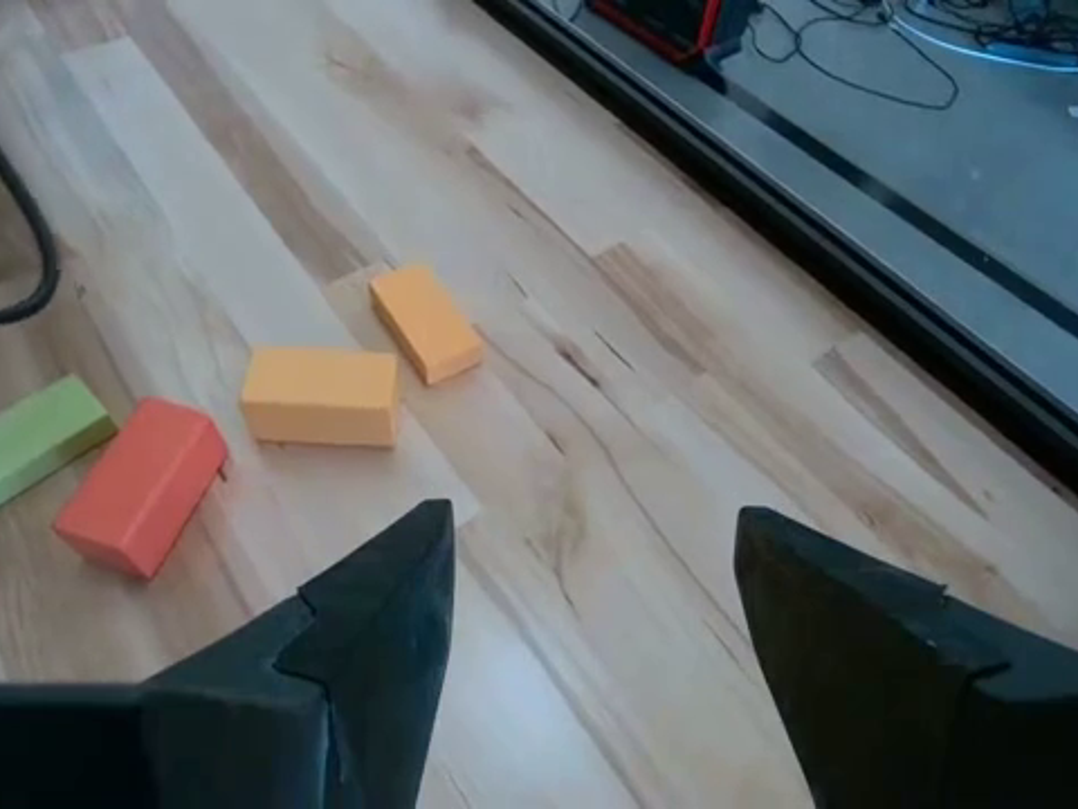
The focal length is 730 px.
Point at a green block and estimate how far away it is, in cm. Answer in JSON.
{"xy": [57, 423], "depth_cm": 29.4}
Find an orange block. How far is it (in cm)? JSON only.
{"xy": [122, 520], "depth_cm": 25.8}
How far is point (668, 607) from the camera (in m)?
0.29
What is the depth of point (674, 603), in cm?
28.7
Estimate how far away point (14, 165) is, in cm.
40.1
